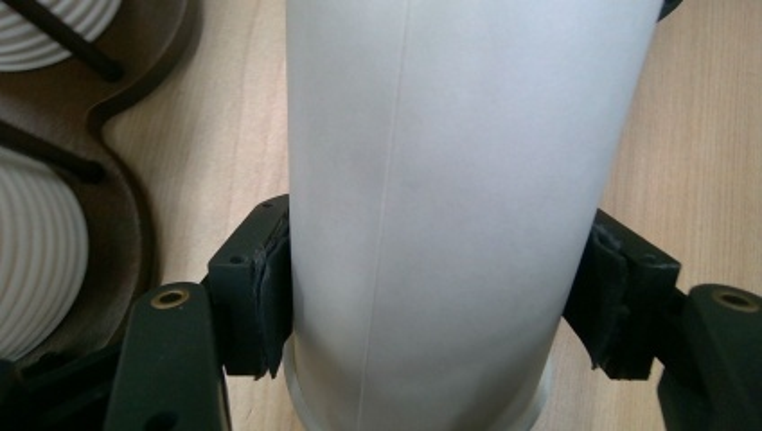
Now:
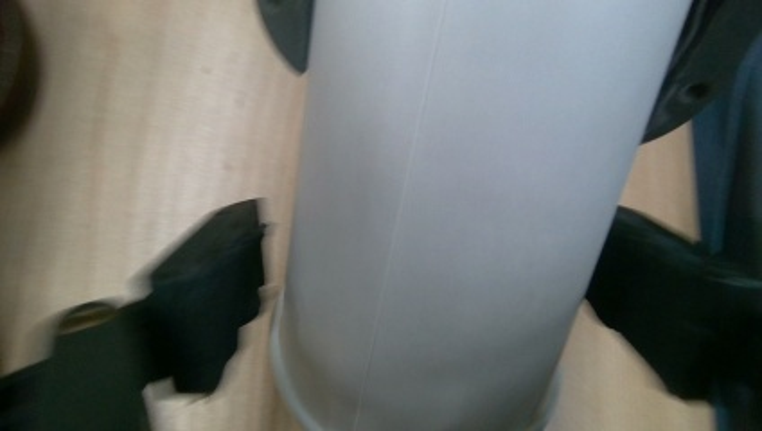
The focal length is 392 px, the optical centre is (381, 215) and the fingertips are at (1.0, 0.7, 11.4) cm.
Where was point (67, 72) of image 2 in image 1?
[222, 17]
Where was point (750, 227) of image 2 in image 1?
out of view
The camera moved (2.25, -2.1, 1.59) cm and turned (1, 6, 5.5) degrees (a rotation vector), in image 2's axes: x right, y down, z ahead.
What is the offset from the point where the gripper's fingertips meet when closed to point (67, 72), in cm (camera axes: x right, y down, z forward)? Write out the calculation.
Match in image 1: (222, 17)
Lens distortion: small
Without the rotation = (222, 17) rotated by (-1, -6, -5.5) degrees = (154, 34)
Parallax in x = 154 - 67 = 87 px
Pixels from centre = 154 - 381 = -227 px
Depth = (focal length × move right - pixels from centre × move ahead) / parallax = (392 × 2.25 - (-227) × 1.59) / 87 = (882 - (-360.93)) / 87 = 1242.93 / 87 = 14.3 cm
Right of the camera ≈ -11.6 cm
Down from the camera ≈ -5.3 cm
From the fingertips = (right, down, depth) - fingertips = (-11.6, -5.3, 14.3) - (1.0, 0.7, 11.4) = (-12.6, -6.0, 2.9) cm
Is that point where the fingertips would close? no
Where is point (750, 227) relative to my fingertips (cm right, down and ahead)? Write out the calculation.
Match in image 1: out of view, so can't triangulate
Depth by eye ≈ 16.8 cm
Right of the camera ≈ 16.0 cm
Down from the camera ≈ 0.5 cm
From the fingertips = (right, down, depth) - fingertips = (16.0, 0.5, 16.8) - (1.0, 0.7, 11.4) = (15.0, -0.2, 5.4) cm
Is that point where the fingertips would close? no
